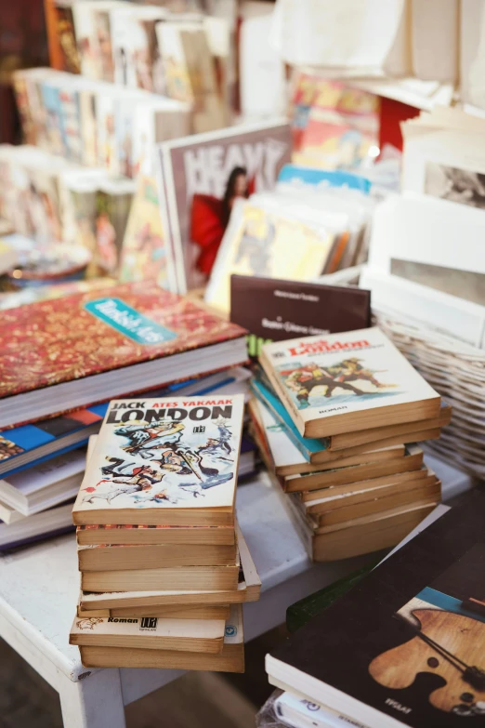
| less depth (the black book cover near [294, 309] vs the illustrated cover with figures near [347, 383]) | The illustrated cover with figures. |
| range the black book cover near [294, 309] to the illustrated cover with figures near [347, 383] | 16.3 centimetres. |
